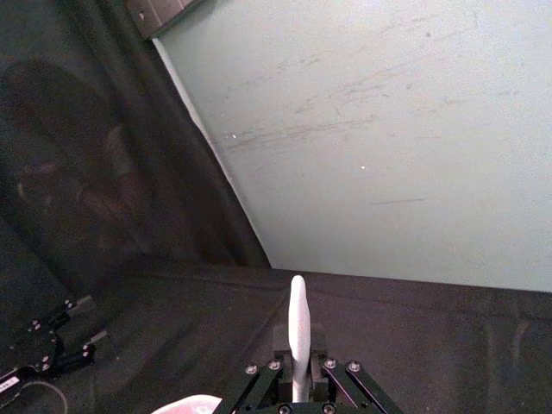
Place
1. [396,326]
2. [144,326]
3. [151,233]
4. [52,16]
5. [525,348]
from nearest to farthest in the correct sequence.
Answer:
[525,348]
[396,326]
[144,326]
[52,16]
[151,233]

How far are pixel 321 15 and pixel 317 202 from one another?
412 mm

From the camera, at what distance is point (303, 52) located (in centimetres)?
66.3

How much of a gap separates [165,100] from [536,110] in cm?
77.7

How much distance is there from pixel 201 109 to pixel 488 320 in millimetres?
791

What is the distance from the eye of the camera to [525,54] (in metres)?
0.486

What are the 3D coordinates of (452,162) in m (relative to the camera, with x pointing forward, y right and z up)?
(0.623, 0.326, 0.083)

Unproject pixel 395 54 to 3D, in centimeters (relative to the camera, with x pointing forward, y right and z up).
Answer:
(57.8, 20.5, 26.2)

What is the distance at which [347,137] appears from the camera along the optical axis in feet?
2.338

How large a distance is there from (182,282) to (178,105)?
0.468 meters

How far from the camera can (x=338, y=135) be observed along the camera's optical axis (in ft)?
2.367

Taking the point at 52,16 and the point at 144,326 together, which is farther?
the point at 52,16

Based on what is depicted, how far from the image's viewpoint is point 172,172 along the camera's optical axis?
92.4 cm

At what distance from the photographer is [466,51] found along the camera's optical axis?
52.2 centimetres

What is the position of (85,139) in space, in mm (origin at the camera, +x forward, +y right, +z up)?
(816, -459, 165)

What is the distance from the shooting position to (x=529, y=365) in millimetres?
291

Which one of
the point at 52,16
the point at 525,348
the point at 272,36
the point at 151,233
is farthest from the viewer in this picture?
the point at 151,233

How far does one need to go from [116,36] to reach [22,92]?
0.244 meters

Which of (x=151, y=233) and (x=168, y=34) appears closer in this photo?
(x=168, y=34)

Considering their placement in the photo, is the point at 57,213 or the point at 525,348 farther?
the point at 57,213

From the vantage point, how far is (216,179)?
0.940 meters

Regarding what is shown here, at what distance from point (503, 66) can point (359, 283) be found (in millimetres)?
393

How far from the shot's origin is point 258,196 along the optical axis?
963 millimetres
